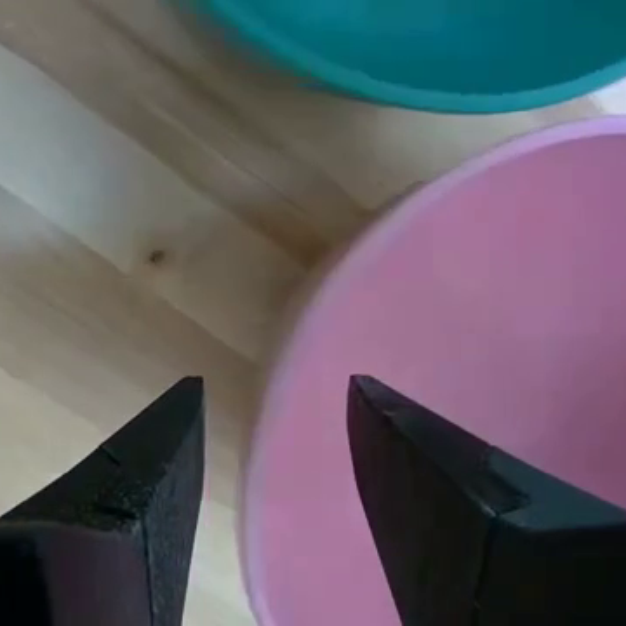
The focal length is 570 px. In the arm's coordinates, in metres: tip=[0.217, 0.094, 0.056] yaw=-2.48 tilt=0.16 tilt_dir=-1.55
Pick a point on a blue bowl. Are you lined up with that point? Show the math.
Blue bowl: pixel (433, 54)
Spot straight below the gripper: (249, 327)
Gap right in the image ≈ 0.049 m
Gap up in the image ≈ 0.076 m
Image right, in the arm's axes = (cos(yaw), sin(yaw)) = (cos(-2.48), sin(-2.48)) = (-0.789, -0.614)
Image up, in the arm's axes = (-sin(yaw), cos(yaw)) = (0.614, -0.789)
Move = gap right × image right + gap up × image up = 0.049 × (-0.789, -0.614) + 0.076 × (0.614, -0.789) = (0.008, -0.090) m
New position = tip + move = (0.217, 0.094) + (0.008, -0.090) = (0.225, 0.004) m
Length of the move = √(0.008² + (-0.090)²) = 0.090 m
Lined up (within 0.02 m)? 0.090 ≥ 0.02, so no
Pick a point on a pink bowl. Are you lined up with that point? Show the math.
Pink bowl: pixel (560, 296)
Spot straight below the gripper: (249, 327)
Gap right in the image ≈ 0.094 m
Gap up in the image ≈ 0.010 m
Image right, in the arm's axes = (cos(yaw), sin(yaw)) = (cos(-2.48), sin(-2.48)) = (-0.789, -0.614)
Image up, in the arm's axes = (-sin(yaw), cos(yaw)) = (0.614, -0.789)
Move = gap right × image right + gap up × image up = 0.094 × (-0.789, -0.614) + 0.010 × (0.614, -0.789) = (-0.068, -0.066) m
New position = tip + move = (0.217, 0.094) + (-0.068, -0.066) = (0.149, 0.028) m
Length of the move = √((-0.068)² + (-0.066)²) = 0.095 m
Lined up (within 0.02 m)? 0.095 ≥ 0.02, so no
